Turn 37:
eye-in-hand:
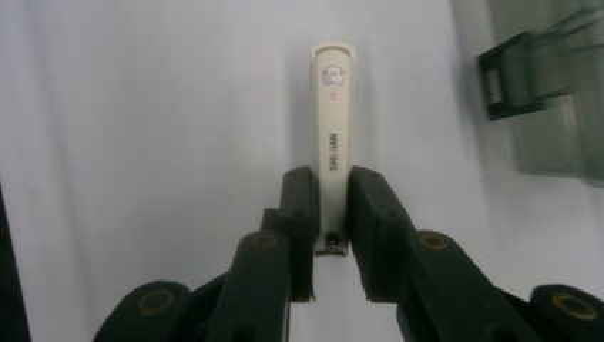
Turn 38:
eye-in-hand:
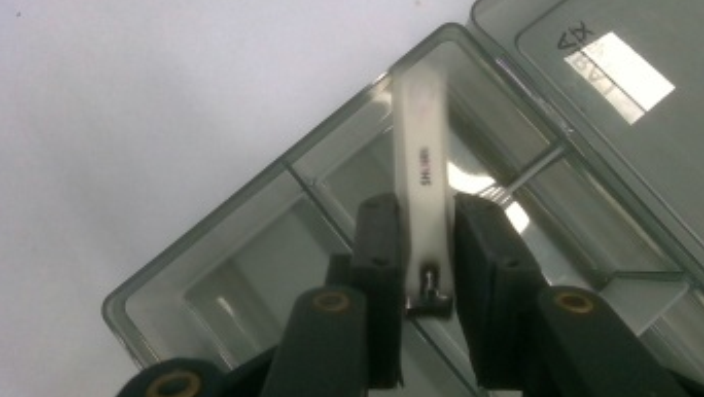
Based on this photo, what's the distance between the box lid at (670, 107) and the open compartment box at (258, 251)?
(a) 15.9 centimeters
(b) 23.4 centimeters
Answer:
a
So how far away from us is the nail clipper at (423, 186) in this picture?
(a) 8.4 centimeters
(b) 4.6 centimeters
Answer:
a
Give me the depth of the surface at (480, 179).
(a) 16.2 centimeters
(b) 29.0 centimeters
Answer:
a
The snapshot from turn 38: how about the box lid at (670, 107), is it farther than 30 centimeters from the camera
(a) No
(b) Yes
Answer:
a
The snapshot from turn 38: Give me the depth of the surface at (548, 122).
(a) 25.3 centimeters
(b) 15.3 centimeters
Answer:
b
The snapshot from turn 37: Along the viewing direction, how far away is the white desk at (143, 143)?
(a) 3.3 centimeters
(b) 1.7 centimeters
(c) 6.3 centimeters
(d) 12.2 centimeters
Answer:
d
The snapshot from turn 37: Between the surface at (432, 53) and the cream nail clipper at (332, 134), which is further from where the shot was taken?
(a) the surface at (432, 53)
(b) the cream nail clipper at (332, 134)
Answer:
a
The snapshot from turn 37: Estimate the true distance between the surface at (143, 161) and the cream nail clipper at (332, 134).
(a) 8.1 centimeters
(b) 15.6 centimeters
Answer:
a
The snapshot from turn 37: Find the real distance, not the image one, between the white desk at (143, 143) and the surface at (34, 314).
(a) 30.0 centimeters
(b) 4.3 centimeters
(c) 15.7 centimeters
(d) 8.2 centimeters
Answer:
d
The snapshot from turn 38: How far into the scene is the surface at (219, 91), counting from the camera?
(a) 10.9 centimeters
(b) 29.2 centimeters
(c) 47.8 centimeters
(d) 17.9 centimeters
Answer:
d
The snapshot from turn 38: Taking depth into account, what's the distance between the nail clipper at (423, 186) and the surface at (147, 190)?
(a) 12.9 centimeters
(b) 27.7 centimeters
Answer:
a
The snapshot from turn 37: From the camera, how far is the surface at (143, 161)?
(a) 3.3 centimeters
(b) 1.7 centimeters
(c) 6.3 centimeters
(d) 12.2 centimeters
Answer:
d
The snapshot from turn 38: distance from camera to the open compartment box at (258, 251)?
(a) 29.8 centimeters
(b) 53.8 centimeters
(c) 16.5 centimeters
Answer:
c
